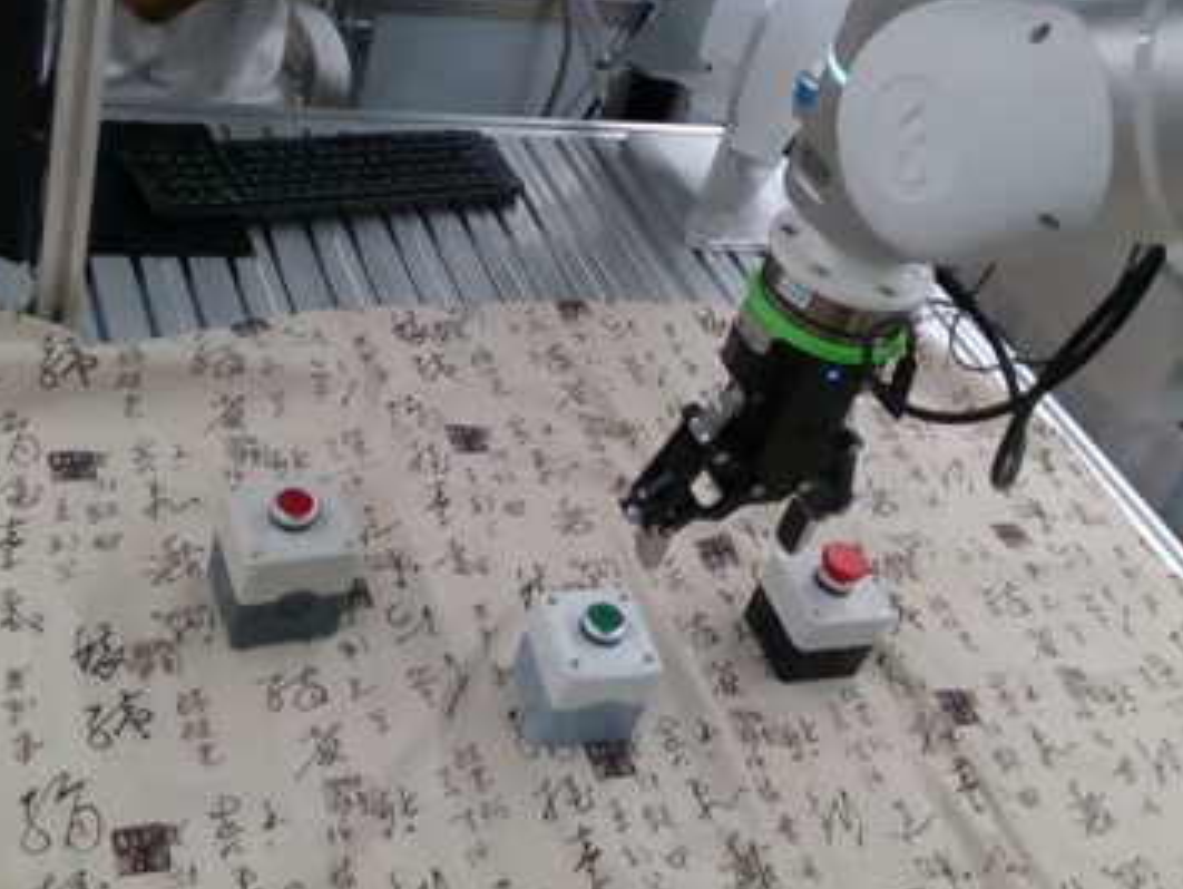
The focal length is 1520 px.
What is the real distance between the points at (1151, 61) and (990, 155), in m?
0.07
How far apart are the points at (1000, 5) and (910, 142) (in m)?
0.06
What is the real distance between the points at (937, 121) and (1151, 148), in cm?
8.2
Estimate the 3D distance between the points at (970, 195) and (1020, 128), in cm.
3.2
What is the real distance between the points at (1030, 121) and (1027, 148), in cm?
0.9
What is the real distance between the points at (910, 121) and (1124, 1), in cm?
8.4
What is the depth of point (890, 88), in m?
0.56
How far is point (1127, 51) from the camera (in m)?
0.49
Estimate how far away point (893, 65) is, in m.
0.55
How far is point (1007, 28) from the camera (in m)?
0.52
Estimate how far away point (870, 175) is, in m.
0.57
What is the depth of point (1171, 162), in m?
0.48
